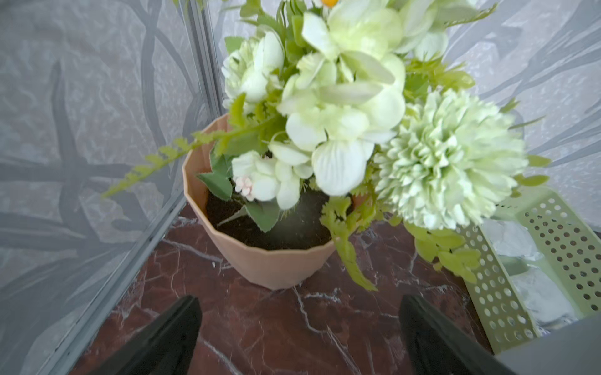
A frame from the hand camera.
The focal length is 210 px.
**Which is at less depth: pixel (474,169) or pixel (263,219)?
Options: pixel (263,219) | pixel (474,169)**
pixel (474,169)

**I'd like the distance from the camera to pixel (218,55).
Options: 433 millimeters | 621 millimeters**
433 millimeters

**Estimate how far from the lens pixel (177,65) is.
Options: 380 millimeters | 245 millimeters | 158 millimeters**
380 millimeters

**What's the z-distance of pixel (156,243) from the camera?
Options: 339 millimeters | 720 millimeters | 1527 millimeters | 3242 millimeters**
339 millimeters

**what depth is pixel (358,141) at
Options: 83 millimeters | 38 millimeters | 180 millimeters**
83 millimeters

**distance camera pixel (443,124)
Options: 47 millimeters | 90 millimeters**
90 millimeters

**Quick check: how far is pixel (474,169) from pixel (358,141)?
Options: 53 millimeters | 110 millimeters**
53 millimeters

